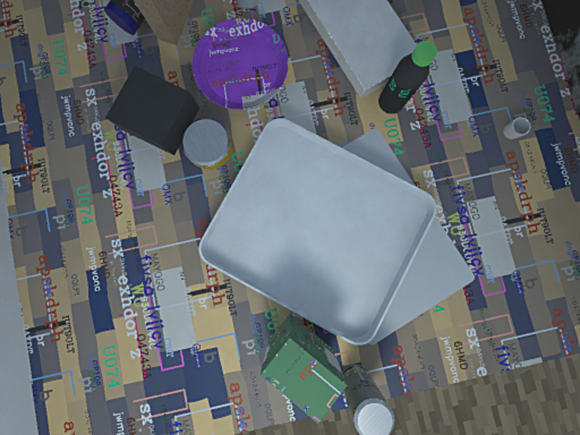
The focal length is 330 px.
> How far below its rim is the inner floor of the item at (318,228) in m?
0.031 meters.
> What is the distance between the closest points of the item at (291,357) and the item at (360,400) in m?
0.035 meters.
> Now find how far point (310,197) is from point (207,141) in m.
0.204 meters.
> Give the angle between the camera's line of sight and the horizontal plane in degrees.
85 degrees.
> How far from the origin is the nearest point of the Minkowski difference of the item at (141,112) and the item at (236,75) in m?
0.020 meters.
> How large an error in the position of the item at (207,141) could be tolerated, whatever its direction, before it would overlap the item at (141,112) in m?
0.009 meters.
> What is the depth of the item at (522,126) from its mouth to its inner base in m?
0.023 meters.
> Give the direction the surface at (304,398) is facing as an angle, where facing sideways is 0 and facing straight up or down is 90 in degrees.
90 degrees.
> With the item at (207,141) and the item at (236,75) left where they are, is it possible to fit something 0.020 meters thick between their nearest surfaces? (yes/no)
Yes.
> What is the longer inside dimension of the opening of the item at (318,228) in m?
0.319 meters.
